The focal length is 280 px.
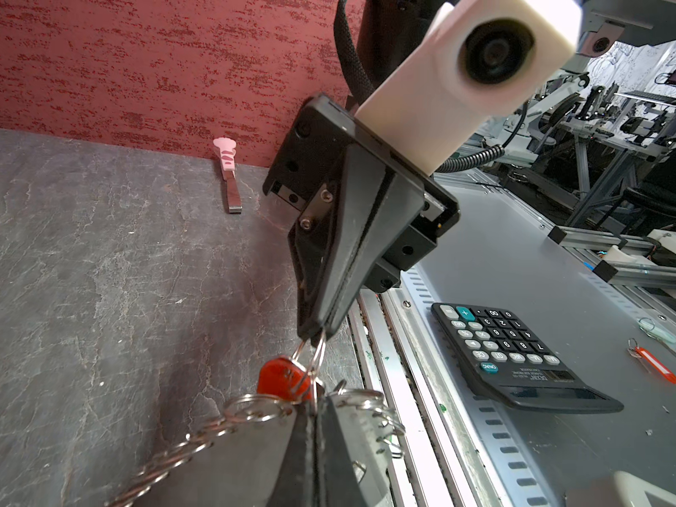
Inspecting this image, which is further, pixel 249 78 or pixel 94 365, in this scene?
pixel 249 78

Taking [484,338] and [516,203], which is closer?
[484,338]

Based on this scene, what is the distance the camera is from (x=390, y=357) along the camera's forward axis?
12.16 inches

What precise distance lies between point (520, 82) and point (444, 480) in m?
0.26

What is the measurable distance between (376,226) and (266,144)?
60.0 centimetres

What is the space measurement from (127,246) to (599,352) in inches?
24.19

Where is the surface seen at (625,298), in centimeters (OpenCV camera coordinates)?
(49.2, 7.2, 53.5)

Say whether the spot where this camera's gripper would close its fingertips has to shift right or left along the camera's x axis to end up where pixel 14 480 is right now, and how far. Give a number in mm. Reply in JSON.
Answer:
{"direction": "left", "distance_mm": 192}

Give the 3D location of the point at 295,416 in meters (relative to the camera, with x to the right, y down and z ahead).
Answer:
(-0.014, 0.049, 0.092)

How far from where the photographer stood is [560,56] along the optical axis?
0.302ft

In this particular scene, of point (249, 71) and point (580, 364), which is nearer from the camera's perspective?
point (580, 364)

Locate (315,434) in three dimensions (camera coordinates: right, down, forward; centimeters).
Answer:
(-0.6, 4.5, 7.7)

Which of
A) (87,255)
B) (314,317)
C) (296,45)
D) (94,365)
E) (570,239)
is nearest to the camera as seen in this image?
(314,317)

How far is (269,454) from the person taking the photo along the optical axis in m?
0.09

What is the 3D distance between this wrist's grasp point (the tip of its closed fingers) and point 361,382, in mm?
197

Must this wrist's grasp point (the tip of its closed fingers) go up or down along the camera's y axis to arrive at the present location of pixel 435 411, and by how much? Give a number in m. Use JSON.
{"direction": "down", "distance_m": 0.087}

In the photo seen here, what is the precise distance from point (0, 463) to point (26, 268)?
0.624 ft

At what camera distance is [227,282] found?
331 mm

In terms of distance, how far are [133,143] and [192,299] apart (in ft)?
1.63

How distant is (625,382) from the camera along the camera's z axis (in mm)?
367

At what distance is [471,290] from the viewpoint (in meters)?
0.44

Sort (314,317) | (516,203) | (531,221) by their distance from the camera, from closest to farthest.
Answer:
(314,317) → (531,221) → (516,203)

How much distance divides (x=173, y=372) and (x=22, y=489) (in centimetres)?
9.9

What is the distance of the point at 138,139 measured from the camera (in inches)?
23.22

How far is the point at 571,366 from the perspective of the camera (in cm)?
36.5

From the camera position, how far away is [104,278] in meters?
0.29

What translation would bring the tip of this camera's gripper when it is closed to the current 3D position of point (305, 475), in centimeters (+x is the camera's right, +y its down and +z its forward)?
(0.1, -0.4, -3.0)
